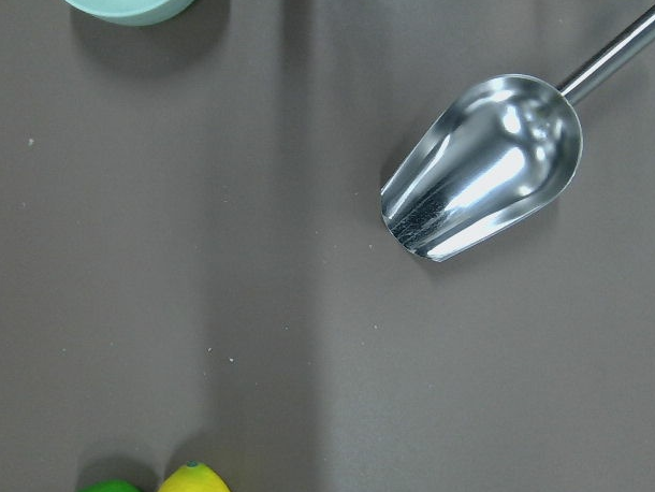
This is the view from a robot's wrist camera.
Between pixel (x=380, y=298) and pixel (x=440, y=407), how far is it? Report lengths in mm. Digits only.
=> 96
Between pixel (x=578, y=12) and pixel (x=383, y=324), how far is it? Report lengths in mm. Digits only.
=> 283
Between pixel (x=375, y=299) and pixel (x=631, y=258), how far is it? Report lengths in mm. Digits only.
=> 195
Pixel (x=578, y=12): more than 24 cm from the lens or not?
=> yes
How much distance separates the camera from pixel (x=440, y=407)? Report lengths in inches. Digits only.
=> 15.2
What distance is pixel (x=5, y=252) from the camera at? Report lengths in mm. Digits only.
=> 415
